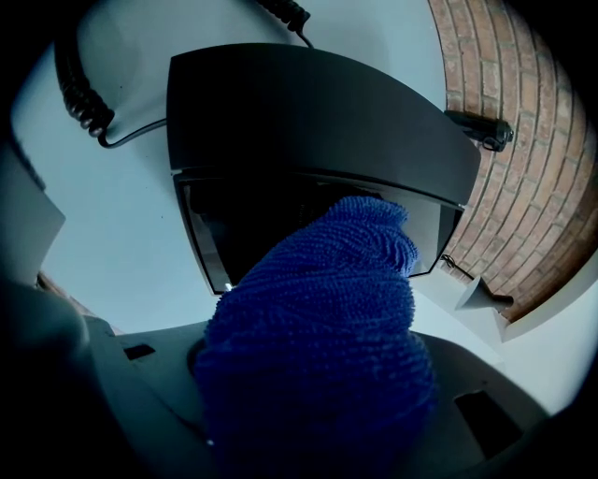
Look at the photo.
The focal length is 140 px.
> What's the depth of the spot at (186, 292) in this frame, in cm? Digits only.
9.7
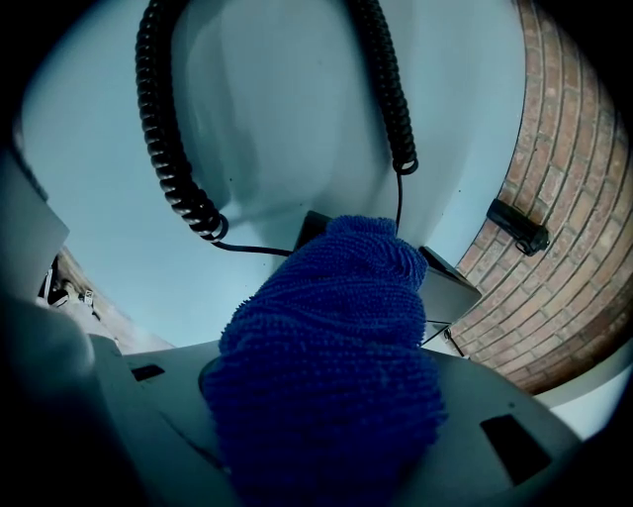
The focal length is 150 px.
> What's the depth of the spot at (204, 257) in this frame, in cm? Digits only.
8.0
